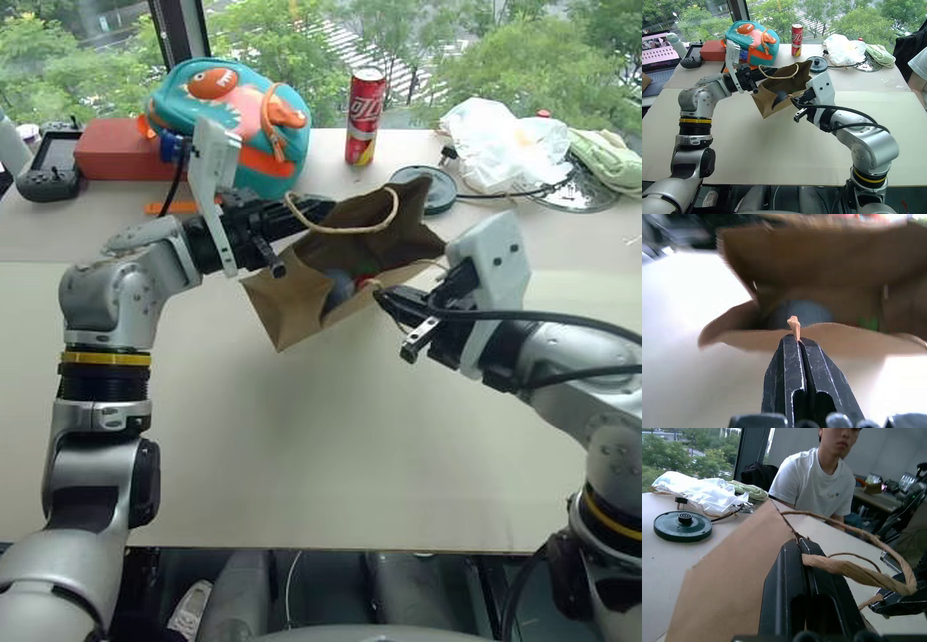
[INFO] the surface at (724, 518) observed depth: 505 mm
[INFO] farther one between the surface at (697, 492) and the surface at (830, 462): The surface at (830, 462)
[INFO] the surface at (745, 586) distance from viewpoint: 113 mm
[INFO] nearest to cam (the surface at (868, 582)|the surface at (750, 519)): The surface at (868, 582)
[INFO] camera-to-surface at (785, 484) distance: 899 mm
